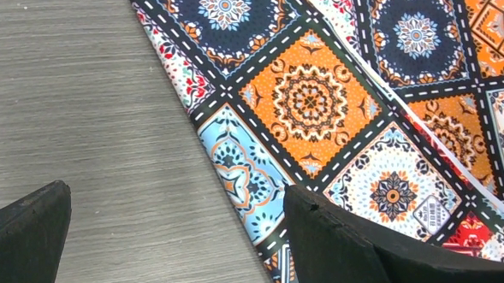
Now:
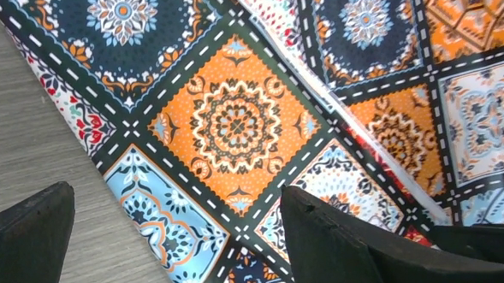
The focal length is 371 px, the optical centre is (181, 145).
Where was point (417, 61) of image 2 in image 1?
[464, 74]
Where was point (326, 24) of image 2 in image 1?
[381, 35]
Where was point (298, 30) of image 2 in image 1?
[357, 38]
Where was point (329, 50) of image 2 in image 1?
[383, 57]
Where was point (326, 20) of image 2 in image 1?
[381, 33]
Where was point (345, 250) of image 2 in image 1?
on the gripper
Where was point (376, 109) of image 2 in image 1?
[426, 110]
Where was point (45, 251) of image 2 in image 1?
on the gripper
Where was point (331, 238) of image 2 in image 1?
on the gripper
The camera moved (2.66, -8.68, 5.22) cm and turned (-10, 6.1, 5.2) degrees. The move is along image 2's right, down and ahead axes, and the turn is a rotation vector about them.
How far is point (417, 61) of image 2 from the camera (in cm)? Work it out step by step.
Same point in image 1: (464, 74)
Lens distortion: small
With the camera's turn undone = (464, 74) rotated by (10, -6.1, -5.2) degrees = (409, -12)
Shift in y = -12 - 61 = -73 px
Pixels from centre = -12 - 145 = -157 px
Depth = (focal length * move down - pixels from centre * move ahead) / shift = (371 * (-8.68) - (-157) * 5.22) / (-73) = (-3220.28 - (-819.54)) / (-73) = -2400.74 / (-73) = 32.9 cm
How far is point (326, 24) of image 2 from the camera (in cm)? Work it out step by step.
Same point in image 1: (381, 35)
Lens distortion: small
With the camera's turn undone = (381, 35) rotated by (10, -6.1, -5.2) degrees = (331, -49)
Shift in y = -49 - 24 = -73 px
Pixels from centre = -49 - 145 = -194 px
Depth = (focal length * move down - pixels from centre * move ahead) / shift = (371 * (-8.68) - (-194) * 5.22) / (-73) = (-3220.28 - (-1012.68)) / (-73) = -2207.6 / (-73) = 30.2 cm
